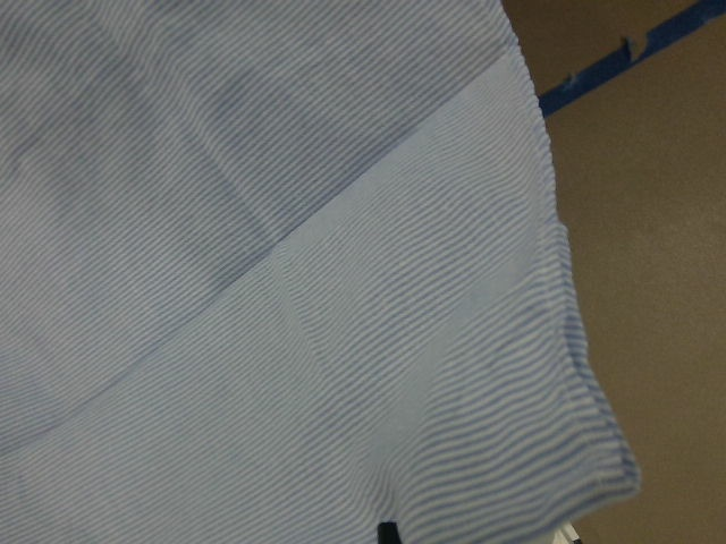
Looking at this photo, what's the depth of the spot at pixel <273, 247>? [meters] 0.241 meters
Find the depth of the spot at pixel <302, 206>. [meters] 0.239 meters
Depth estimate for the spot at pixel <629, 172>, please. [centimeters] 24.2 centimeters
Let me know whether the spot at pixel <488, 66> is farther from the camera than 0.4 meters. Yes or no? No
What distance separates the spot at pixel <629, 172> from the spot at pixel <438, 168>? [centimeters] 9.7 centimeters
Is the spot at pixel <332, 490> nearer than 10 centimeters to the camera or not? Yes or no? No
